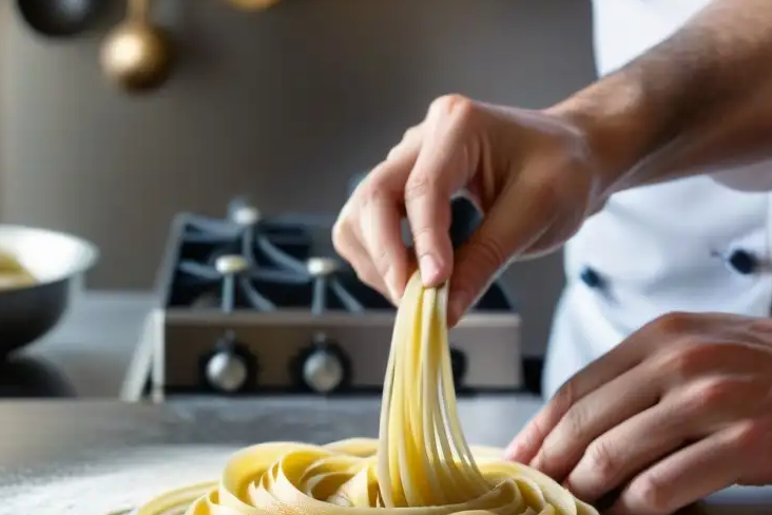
**Question:** Estimate the camera's range to the gas stove. Answer in centimeters.
**Answer:** 228

